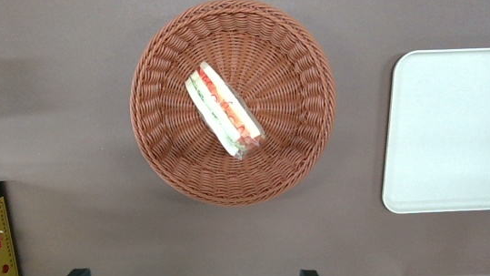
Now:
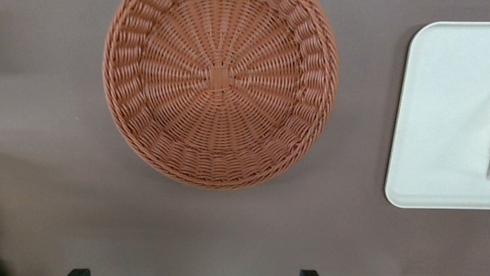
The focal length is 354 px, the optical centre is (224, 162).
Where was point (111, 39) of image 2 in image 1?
[137, 78]
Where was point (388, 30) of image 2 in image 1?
[374, 59]
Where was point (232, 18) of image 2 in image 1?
[240, 55]
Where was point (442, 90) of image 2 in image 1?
[424, 108]
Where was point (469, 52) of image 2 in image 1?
[444, 74]
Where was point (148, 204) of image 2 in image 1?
[169, 224]
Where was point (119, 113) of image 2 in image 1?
[144, 141]
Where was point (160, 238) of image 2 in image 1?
[180, 255]
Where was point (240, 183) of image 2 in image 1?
[254, 199]
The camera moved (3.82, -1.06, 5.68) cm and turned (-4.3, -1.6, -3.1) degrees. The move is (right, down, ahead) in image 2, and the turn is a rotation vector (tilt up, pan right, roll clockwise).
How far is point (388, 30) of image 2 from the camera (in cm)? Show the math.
Match in image 1: (374, 59)
Lens distortion: small
Corrected for the turn = (374, 59) rotated by (4.3, 1.6, 3.1) degrees = (396, 37)
Disparity in x = 396 - 388 = 8 px, too small to triangulate
Estimated depth ≈ 46.5 cm
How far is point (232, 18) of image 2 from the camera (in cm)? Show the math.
Match in image 1: (240, 55)
Lens distortion: small
Corrected for the turn = (240, 55) rotated by (4.3, 1.6, 3.1) degrees = (257, 26)
Disparity in x = 257 - 232 = 25 px
Pixels from centre = 257 - 224 = 33 px
Depth = (focal length * move right - pixels from centre * move ahead) / disparity = (354 * 3.82 - 33 * 5.68) / 25 = (1352.28 - 187.44) / 25 = 1164.84 / 25 = 46.6 cm
